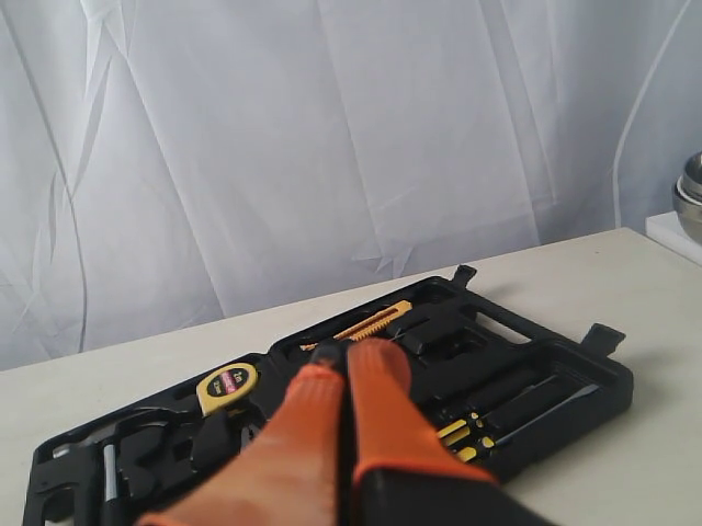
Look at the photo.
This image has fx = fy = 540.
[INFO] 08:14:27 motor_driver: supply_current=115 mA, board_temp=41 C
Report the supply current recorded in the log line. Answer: The supply current recorded is 115 mA.
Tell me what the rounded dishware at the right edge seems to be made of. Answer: It seems to be made of shiny metal, probably stainless steel.
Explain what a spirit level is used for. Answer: A spirit level is used to check whether a surface is perfectly horizontal or vertical.
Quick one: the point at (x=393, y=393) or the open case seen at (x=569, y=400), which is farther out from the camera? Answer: Comparing the point at (x=393, y=393) and the open case seen at (x=569, y=400), the more distant object is the open case seen at (x=569, y=400).
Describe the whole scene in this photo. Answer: An open black tool case lies on a pale tabletop, holding items such as a yellow tape measure and an orange-yellow utility knife. Orange and black gripper fingers reach in from the bottom of the view. A whitish sheet hangs behind the table, and shiny metal bowls are partly visible at the right edge.
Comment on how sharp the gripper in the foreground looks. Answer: The gripper in the foreground looks blurry and out of focus.
